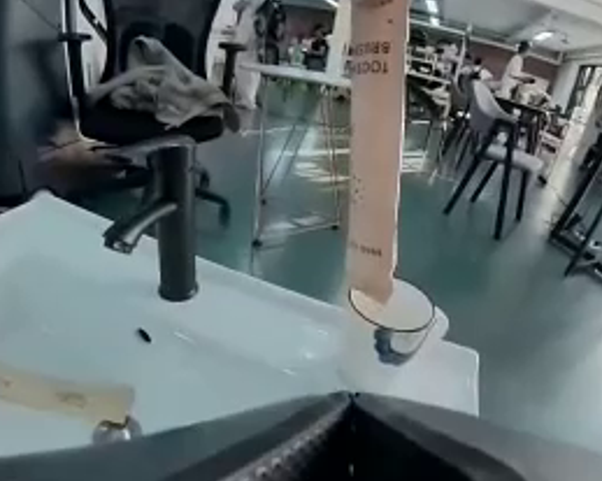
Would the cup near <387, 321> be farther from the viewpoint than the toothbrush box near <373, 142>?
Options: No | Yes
Yes
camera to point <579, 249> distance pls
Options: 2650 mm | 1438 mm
1438 mm
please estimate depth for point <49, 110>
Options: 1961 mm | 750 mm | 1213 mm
1213 mm
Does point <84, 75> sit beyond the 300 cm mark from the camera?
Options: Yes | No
No
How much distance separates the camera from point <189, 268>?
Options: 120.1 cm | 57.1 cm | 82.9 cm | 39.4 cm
39.4 cm
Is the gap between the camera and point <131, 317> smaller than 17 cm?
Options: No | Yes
No
